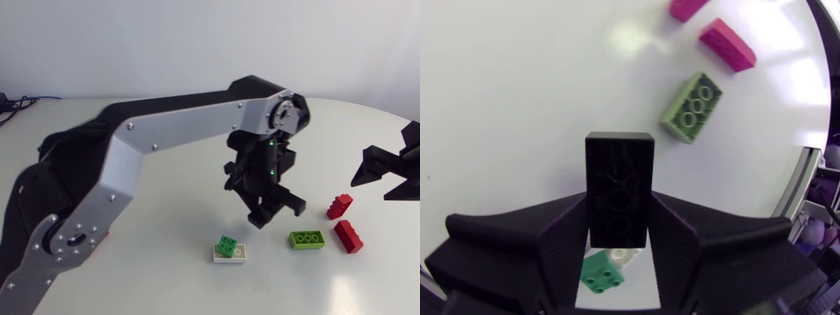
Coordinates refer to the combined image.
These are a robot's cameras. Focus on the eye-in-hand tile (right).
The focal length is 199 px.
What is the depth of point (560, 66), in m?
0.164
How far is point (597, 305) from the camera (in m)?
0.187
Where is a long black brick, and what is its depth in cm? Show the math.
Location: (619, 187)
Endpoints: (586, 190), (650, 190)
Size in pixels = 650 - 586 = 64 px
True size ≈ 3.3 cm
Depth = focal length × true size / size in pixels = 199 × 3.3 / 64 = 10.3 cm
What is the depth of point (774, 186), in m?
0.220
